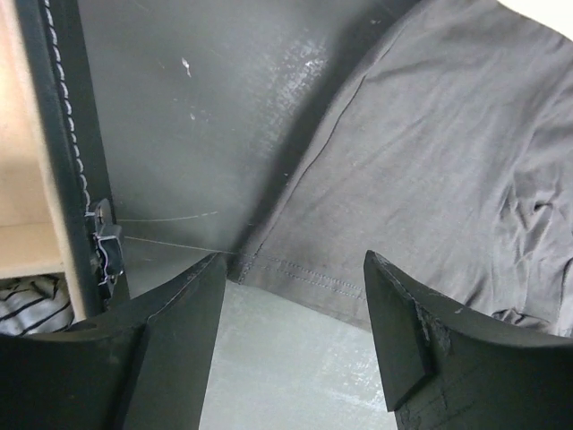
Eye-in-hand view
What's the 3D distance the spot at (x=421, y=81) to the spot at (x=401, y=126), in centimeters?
Roughly 2.4 cm.
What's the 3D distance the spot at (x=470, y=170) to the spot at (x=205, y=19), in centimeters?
Roughly 15.6 cm.
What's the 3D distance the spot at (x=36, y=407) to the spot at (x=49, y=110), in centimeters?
Roughly 7.1 cm.
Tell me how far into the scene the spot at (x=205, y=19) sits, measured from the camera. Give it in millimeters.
Roughly 134 mm.
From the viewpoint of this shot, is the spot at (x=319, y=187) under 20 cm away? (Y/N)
Y.
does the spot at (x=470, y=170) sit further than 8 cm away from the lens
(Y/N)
Y.
